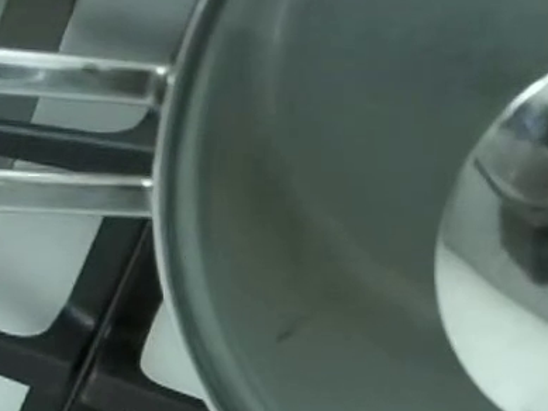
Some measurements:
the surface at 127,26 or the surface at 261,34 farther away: The surface at 127,26.
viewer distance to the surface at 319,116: 18.1 cm.
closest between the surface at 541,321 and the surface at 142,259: The surface at 541,321.
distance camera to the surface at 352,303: 19.3 cm.
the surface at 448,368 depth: 19.5 cm.
